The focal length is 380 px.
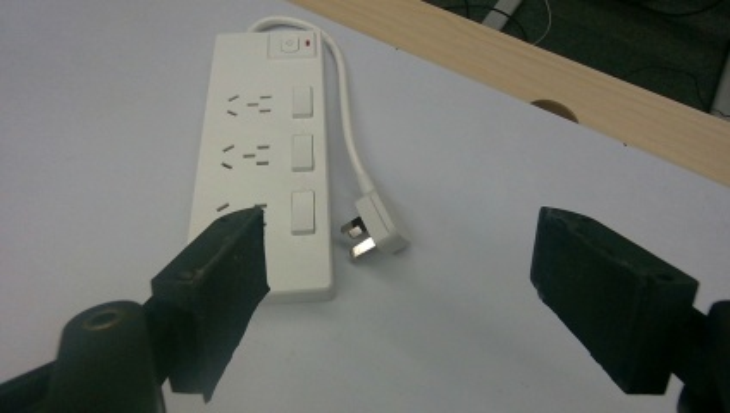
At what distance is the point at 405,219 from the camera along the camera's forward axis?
0.257 meters

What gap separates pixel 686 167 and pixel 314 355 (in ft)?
1.092

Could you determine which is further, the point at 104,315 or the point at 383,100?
the point at 383,100

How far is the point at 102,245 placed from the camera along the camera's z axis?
9.63 inches

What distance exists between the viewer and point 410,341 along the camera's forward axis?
8.76 inches

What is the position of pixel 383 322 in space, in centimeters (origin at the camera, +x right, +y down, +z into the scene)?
(1.1, 7.1, 22.7)

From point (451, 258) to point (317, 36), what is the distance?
0.664ft

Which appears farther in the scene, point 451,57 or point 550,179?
point 451,57

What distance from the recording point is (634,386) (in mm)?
69

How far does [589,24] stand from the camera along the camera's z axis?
125.6 centimetres

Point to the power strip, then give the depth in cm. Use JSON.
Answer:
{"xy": [262, 155], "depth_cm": 24.9}

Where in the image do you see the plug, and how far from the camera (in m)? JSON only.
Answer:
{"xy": [371, 234], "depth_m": 0.221}

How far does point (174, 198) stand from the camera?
0.261 metres

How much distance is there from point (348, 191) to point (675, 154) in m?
0.282

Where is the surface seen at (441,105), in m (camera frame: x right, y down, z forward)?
(0.063, -0.081, 0.303)

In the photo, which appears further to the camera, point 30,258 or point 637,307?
point 30,258

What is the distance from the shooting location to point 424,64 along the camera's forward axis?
324 millimetres

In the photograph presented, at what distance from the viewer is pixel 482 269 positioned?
24.3 cm

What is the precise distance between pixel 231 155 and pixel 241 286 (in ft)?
0.607
